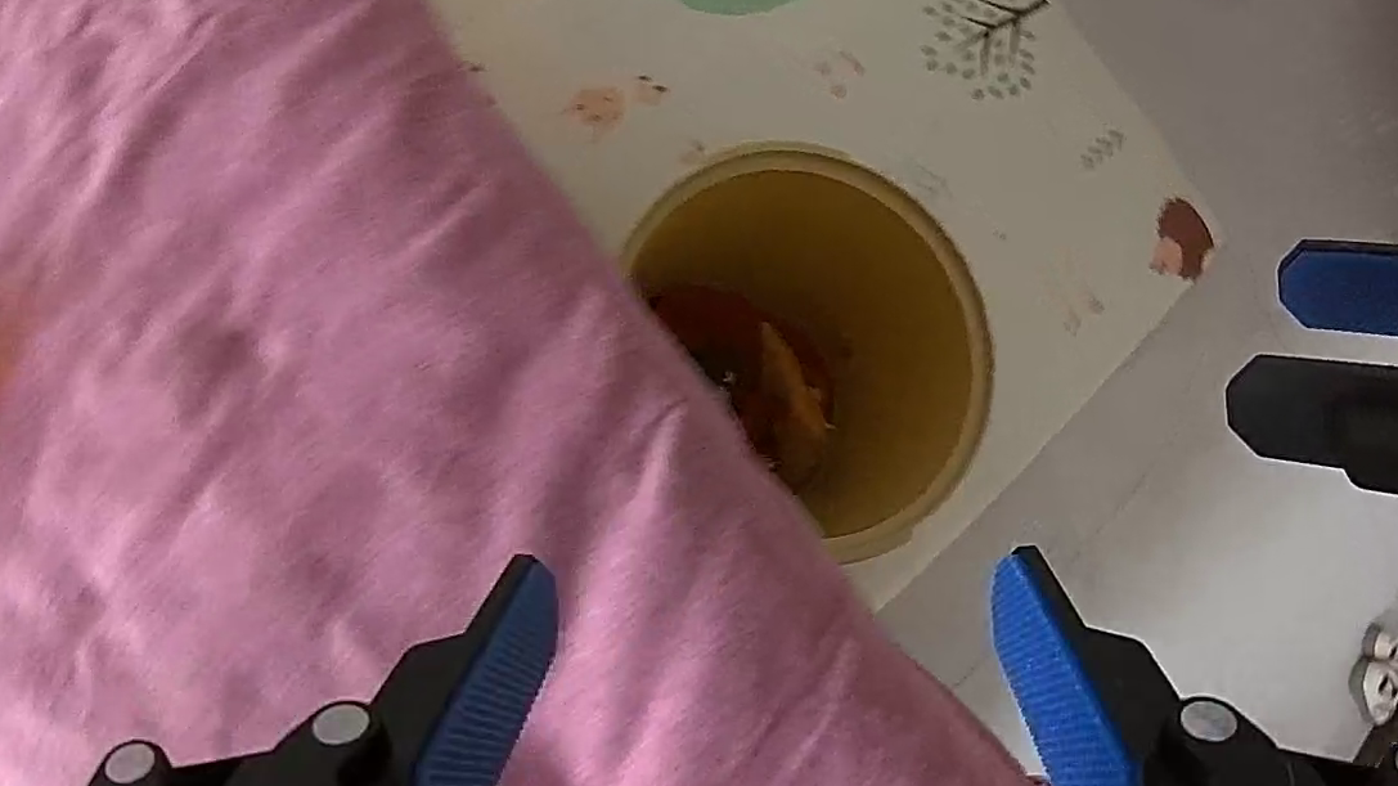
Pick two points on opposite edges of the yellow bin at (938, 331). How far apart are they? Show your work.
Actual size ≈ 28.1 cm
Edges: (717, 161), (957, 484)
Size in the image = sqrt((957 - 717)^2 + (484 - 161)^2) = 402 px
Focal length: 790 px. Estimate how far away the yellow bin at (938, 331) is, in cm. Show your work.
Distance from the camera = focal length * actual size / size in the image = 790 * 28.1 / 402 = 55.2 cm
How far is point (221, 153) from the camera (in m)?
0.22
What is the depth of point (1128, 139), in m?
1.00
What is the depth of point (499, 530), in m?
0.23
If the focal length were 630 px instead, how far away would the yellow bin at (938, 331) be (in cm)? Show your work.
Distance from the camera = focal length * actual size / size in the image = 630 * 28.1 / 402 = 44.0 cm
